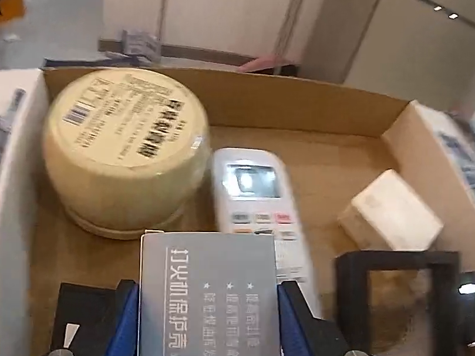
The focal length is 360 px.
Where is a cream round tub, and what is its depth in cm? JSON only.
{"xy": [125, 158], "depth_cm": 12.9}
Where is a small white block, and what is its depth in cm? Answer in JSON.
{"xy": [391, 217], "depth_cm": 17.4}
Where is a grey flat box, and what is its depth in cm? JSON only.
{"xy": [208, 328], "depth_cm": 10.5}
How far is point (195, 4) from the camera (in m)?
1.371
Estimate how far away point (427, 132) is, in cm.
20.2
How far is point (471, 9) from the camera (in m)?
0.859
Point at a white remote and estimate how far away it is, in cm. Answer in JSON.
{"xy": [256, 200], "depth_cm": 16.9}
